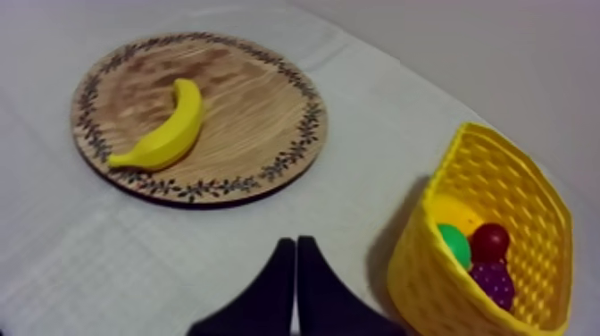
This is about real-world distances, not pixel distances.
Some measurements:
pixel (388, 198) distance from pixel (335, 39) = 344 mm
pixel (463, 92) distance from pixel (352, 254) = 425 mm
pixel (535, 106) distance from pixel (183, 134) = 574 mm
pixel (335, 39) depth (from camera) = 592 mm
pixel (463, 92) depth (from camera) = 584 mm
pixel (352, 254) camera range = 315 mm
